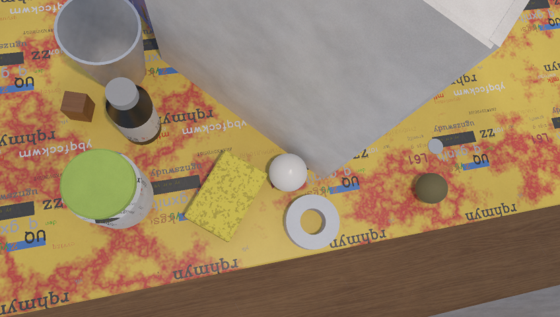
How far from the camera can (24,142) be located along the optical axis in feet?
1.642

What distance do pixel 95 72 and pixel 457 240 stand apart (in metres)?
1.304

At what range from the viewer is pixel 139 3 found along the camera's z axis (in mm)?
515

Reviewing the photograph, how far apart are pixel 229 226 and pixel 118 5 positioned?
0.275 m

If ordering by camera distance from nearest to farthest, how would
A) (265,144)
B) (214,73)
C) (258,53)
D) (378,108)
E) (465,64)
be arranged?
1. (465,64)
2. (378,108)
3. (258,53)
4. (214,73)
5. (265,144)

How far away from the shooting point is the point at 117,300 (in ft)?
4.029

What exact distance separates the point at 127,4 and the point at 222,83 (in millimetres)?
130

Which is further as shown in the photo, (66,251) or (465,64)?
(66,251)

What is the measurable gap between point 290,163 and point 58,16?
0.960 feet

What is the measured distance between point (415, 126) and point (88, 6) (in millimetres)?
433

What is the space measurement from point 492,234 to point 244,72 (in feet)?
4.341

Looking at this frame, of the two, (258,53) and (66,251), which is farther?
(66,251)

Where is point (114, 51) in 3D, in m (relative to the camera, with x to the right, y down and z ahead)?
(-0.213, -0.138, 0.538)

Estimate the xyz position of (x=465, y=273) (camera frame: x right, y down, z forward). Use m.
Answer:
(0.620, 0.382, 1.392)

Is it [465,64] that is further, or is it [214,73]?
[214,73]

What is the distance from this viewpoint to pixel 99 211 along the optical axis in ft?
1.289

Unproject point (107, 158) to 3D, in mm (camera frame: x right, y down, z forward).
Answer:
(-167, 0, 405)

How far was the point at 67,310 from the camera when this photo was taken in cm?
120.4

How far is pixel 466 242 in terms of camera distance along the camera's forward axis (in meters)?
1.417

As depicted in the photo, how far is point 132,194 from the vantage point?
15.91 inches

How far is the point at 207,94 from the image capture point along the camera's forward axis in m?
0.546

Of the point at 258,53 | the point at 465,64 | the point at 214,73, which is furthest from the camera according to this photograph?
the point at 214,73

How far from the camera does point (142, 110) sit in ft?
1.432
